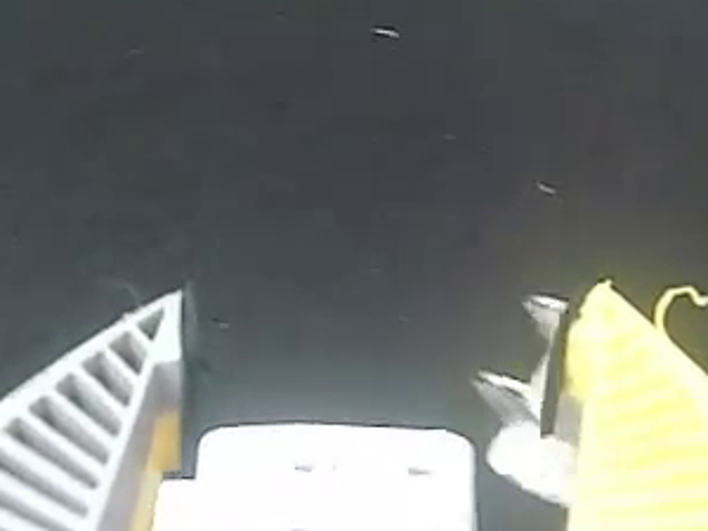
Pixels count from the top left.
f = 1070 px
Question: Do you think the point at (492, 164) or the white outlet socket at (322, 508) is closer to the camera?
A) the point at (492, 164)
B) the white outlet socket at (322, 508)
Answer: B

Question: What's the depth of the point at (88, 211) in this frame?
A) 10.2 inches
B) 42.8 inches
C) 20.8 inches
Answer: A

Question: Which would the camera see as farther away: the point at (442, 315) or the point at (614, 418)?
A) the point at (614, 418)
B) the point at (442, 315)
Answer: B

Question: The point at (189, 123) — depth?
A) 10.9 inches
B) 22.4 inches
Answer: A

